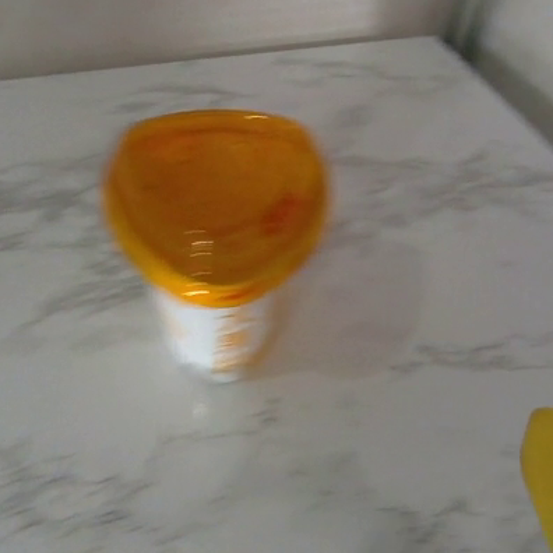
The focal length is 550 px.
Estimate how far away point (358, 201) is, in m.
0.37
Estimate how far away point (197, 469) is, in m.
0.24
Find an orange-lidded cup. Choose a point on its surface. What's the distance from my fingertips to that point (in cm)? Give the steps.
Where the fingertips would meet: pixel (254, 434), depth ≈ 9.3 cm
Orange-lidded cup: pixel (218, 233), depth ≈ 20.2 cm
Ahead = object depth − fingertip depth = 20.2 − 9.3 = 10.9 cm
Right of the fingertips ≈ -1.3 cm
Down from the fingertips ≈ -3.2 cm
Distance = √(ahead² + right² + down²) = √(10.9² + (-1.3)² + (-3.2)²) = 11.4 cm
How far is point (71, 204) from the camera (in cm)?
36.6
